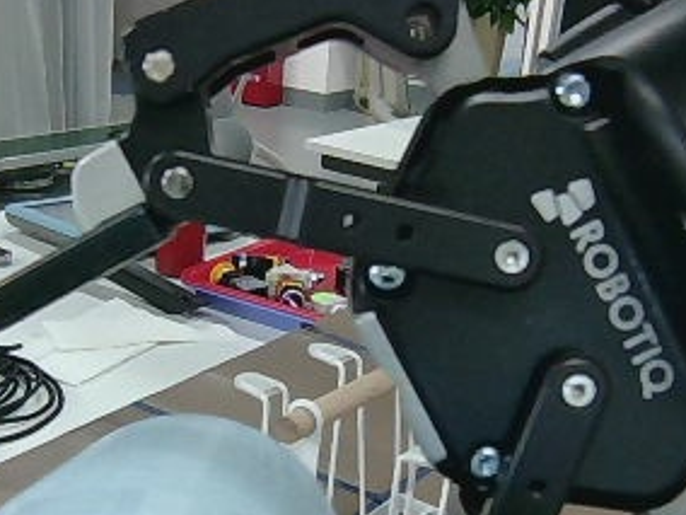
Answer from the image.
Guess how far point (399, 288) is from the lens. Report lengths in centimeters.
roughly 19.4 centimeters
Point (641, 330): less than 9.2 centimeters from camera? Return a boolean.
false
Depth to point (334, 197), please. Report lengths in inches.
roughly 7.4 inches
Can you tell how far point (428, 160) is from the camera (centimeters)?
roughly 19.3 centimeters
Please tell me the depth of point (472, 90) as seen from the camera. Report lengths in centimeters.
roughly 19.4 centimeters
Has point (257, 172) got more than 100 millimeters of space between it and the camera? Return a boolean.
true
